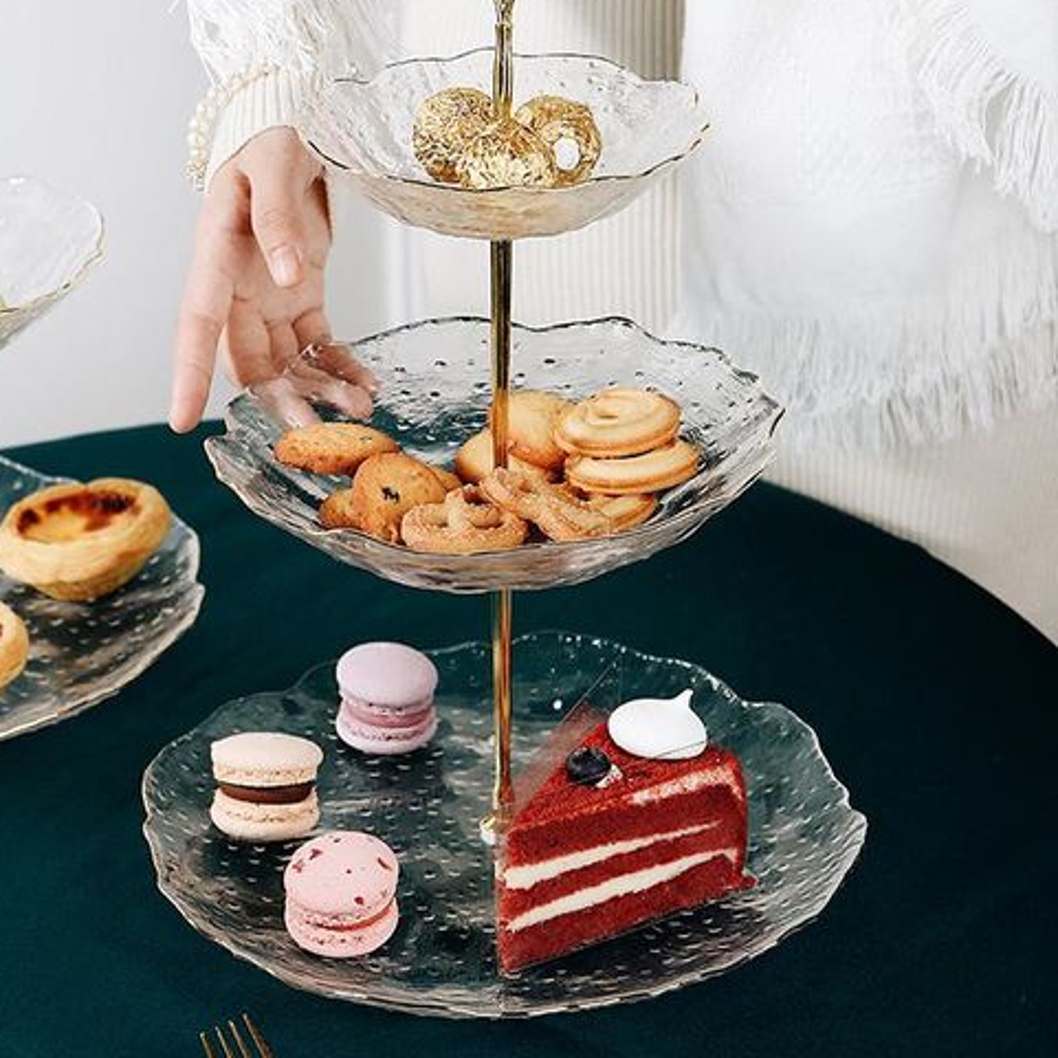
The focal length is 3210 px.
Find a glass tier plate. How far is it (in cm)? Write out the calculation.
Location: (460, 856)
Endpoints: (150, 843), (863, 823)
Apparent size = sqrt((863 - 150)^2 + (843 - 823)^2) = 713 px
True size: about 25.5 cm
Depth = focal length * true size / apparent size = 3210 * 25.5 / 713 = 114.8 cm
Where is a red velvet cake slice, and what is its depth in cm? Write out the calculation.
Location: (621, 834)
Endpoints: (500, 944), (720, 746)
Apparent size = sqrt((720 - 500)^2 + (944 - 746)^2) = 296 px
True size: about 10.2 cm
Depth = focal length * true size / apparent size = 3210 * 10.2 / 296 = 110.6 cm
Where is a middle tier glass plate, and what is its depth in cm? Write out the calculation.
Location: (458, 410)
Endpoints: (207, 445), (775, 423)
Apparent size = sqrt((775 - 207)^2 + (445 - 423)^2) = 568 px
True size: about 20.6 cm
Depth = focal length * true size / apparent size = 3210 * 20.6 / 568 = 116.4 cm
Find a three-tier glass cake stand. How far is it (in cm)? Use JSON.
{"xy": [496, 669], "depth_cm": 114.0}
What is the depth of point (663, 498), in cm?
108.8
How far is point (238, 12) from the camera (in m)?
1.276
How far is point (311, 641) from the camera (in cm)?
128.6
